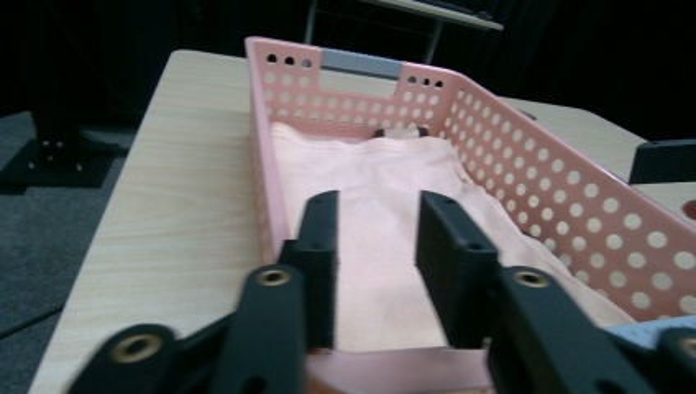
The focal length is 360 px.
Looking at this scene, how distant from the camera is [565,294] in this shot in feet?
0.211

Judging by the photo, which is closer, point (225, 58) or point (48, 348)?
point (48, 348)

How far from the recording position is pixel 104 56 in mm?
1278

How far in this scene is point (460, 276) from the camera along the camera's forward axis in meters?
0.075

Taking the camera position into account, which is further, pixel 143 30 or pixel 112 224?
pixel 143 30

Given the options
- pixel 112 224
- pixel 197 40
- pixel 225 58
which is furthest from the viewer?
pixel 197 40

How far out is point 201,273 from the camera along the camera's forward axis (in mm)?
193

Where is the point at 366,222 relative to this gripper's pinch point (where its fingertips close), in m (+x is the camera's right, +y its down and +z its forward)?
(0.003, 0.009, 0.125)

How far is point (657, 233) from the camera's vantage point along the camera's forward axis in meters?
0.188

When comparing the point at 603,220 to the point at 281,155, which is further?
the point at 281,155

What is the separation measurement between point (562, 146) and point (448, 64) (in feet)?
8.368

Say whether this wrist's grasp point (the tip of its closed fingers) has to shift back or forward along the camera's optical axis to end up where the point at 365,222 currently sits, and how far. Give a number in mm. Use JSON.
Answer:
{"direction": "forward", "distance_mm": 125}

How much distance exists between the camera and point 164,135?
0.975ft

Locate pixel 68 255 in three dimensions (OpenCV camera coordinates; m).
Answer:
(-0.808, 0.167, 1.020)

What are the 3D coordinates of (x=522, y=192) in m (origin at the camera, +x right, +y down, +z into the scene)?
(0.134, -0.003, 0.272)

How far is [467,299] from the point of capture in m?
0.076

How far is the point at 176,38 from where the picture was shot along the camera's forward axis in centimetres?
141.0

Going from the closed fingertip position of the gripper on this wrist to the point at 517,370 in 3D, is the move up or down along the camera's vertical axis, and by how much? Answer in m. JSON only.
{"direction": "down", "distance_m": 0.023}

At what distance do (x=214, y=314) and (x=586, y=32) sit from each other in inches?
72.25

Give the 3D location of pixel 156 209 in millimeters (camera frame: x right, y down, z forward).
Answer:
(-121, 8, 225)

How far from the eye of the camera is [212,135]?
0.315 metres

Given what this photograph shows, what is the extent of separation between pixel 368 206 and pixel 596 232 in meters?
0.144

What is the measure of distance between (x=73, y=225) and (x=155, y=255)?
119.2 centimetres

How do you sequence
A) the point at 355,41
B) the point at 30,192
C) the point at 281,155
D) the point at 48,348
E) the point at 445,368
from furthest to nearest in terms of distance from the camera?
1. the point at 355,41
2. the point at 30,192
3. the point at 281,155
4. the point at 48,348
5. the point at 445,368

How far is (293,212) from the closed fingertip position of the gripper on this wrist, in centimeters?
12.6

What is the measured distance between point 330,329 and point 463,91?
32.5 cm

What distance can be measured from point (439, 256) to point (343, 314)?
0.113 metres
